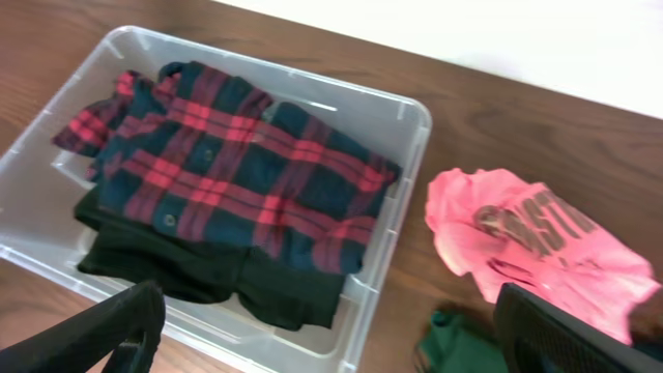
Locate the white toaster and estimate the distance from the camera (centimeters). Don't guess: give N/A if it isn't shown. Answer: N/A
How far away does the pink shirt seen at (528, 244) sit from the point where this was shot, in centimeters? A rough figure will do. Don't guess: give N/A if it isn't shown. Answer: 35 cm
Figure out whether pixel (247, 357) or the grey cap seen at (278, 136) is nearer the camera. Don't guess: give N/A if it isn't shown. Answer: N/A
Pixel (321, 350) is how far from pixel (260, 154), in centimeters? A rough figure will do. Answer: 22 cm
